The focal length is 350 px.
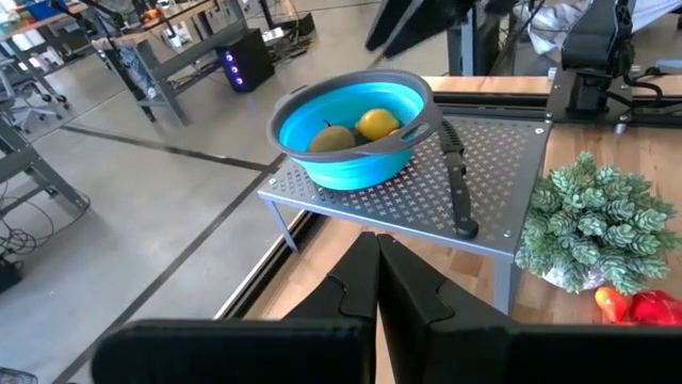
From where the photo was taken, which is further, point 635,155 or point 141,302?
point 141,302

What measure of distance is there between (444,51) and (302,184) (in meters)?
3.047

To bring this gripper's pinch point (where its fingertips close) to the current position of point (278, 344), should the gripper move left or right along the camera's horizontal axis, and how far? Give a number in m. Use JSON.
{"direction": "left", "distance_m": 0.017}

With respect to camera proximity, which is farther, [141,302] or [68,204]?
[68,204]

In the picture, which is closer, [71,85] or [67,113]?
[67,113]

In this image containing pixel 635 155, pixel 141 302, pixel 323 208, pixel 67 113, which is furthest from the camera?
pixel 67 113

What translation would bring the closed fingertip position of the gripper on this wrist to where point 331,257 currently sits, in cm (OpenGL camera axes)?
(-2.7, -7.6, -41.7)

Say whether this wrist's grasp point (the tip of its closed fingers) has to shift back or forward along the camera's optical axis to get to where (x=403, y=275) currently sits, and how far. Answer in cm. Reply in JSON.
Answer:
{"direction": "back", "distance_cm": 3.3}

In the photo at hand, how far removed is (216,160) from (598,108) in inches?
99.77

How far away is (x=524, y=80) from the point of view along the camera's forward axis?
0.763 m

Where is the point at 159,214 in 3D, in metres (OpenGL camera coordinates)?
(-1.241, -0.135, -2.319)

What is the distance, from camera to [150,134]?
3417 mm

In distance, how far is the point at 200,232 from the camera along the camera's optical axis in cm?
207.1

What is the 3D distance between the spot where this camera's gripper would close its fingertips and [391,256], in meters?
0.022

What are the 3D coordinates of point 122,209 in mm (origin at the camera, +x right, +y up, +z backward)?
(-1612, -107, -2497)

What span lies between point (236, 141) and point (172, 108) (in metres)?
1.120

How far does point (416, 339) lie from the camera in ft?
0.216

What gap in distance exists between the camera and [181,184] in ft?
8.366

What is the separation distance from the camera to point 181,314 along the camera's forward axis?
163.1cm

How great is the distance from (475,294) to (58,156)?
4.413 m

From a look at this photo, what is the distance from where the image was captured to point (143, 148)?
3216mm

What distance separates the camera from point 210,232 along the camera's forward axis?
204.7cm

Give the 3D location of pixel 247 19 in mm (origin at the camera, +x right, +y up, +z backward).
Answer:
(-1277, 2344, -4596)

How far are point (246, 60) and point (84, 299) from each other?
8.421 feet

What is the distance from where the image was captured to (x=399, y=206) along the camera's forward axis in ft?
1.249

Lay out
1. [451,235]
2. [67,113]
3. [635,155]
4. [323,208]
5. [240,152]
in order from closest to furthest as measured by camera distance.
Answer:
[451,235] < [323,208] < [635,155] < [240,152] < [67,113]

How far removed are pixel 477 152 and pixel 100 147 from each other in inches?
159.24
